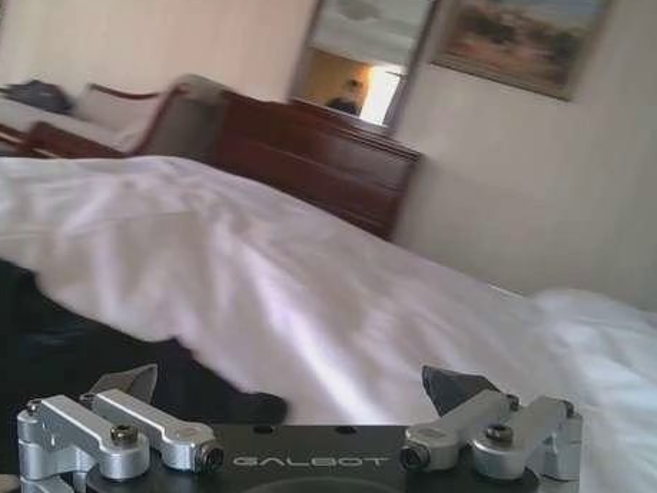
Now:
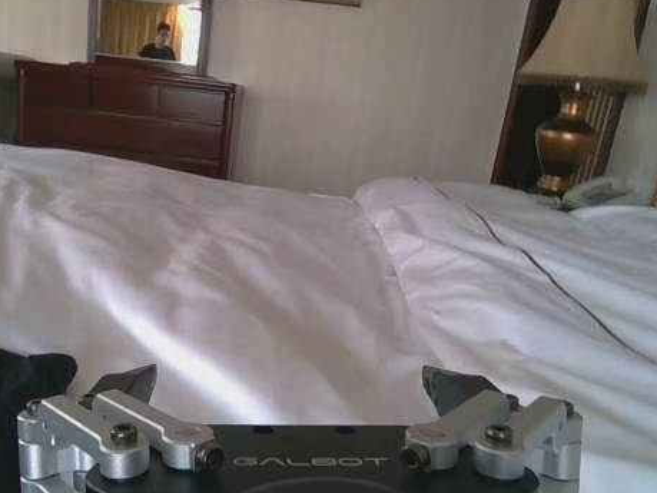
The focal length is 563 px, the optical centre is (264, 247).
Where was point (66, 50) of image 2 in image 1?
[266, 89]
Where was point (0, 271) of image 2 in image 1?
[208, 290]
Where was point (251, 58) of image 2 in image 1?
[441, 130]
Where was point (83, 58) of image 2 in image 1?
[281, 99]
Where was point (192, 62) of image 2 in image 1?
[379, 122]
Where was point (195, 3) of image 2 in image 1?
[395, 68]
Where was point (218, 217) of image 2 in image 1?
[402, 287]
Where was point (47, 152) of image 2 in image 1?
[243, 182]
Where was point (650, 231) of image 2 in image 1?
out of view
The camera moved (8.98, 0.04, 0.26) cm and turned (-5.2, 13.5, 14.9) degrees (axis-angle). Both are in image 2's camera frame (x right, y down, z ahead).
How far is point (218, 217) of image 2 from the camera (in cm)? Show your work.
In image 1: (402, 287)
Lens distortion: small
With the camera's turn undone = (402, 287) rotated by (5.2, -13.5, -14.9) degrees = (267, 217)
Parallax in x = 267 − 218 = 49 px
Pixels from centre = 267 − 264 = 3 px
Depth = (focal length × move right − pixels from centre × move ahead) ÷ parallax = (563 × 8.98 − 3 × 0.26) ÷ 49 = (5055.74 − 0.78) ÷ 49 = 5054.96 ÷ 49 = 103.2 cm
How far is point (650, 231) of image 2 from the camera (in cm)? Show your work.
In image 1: out of view, so can't triangulate
Depth by eye ≈ 125.6 cm
